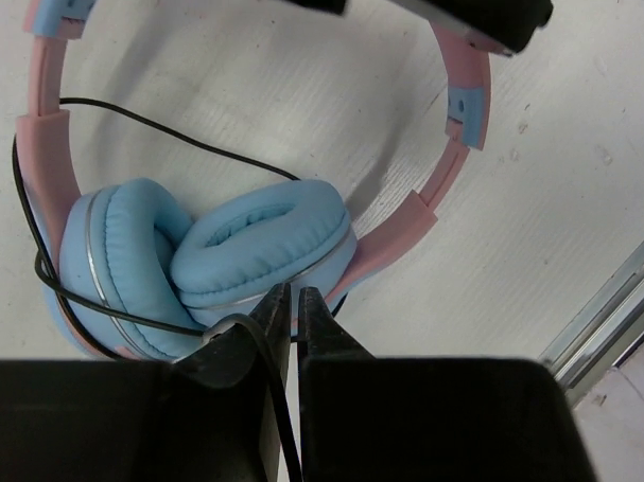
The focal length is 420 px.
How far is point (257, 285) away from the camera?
0.529 feet

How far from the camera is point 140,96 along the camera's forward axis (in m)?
0.21

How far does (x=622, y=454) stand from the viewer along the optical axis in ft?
0.94

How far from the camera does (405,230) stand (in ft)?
0.62

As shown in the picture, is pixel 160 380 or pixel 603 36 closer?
pixel 160 380

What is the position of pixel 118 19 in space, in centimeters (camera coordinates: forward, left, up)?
(20.3, 10.1, 11.0)

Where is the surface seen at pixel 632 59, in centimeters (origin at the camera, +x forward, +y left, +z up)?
(22.9, -16.7, 9.8)

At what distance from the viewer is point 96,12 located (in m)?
0.20

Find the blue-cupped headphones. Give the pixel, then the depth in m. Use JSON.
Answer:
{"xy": [257, 250], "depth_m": 0.163}

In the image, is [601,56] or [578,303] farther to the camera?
[578,303]

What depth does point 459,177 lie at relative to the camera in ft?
0.77

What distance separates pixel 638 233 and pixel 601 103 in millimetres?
82

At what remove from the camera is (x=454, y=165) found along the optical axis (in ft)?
0.59

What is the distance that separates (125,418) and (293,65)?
20.9cm

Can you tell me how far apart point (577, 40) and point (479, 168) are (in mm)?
82

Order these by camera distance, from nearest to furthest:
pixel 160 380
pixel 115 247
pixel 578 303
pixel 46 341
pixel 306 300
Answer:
pixel 160 380
pixel 306 300
pixel 115 247
pixel 46 341
pixel 578 303

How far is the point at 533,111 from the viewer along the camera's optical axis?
9.09 inches

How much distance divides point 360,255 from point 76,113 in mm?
163
